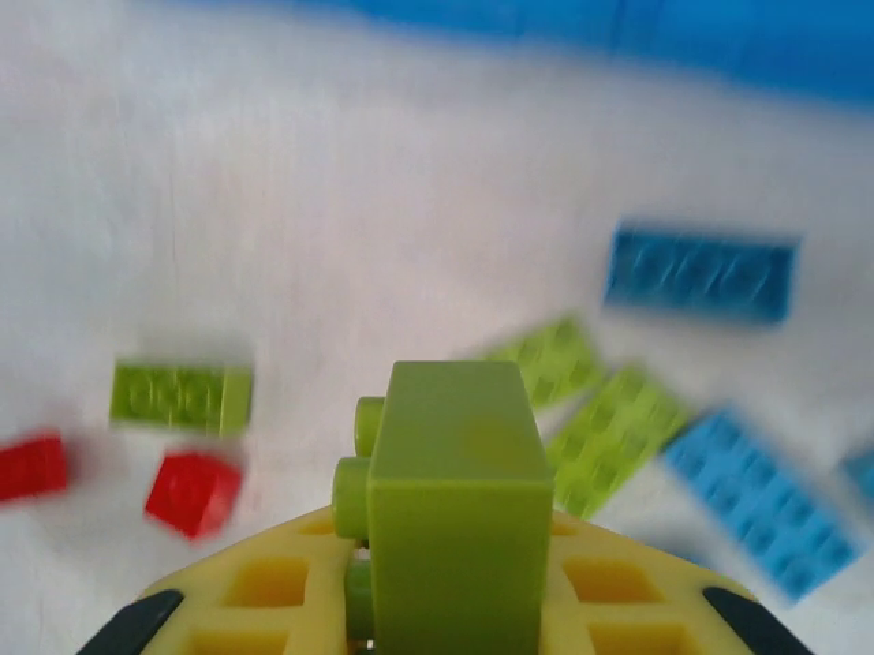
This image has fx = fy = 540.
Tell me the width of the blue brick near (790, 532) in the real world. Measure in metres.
0.030 m
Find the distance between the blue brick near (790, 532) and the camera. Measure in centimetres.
18.5 cm
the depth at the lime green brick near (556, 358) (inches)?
8.7 in
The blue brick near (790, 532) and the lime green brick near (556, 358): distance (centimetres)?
10.1 cm
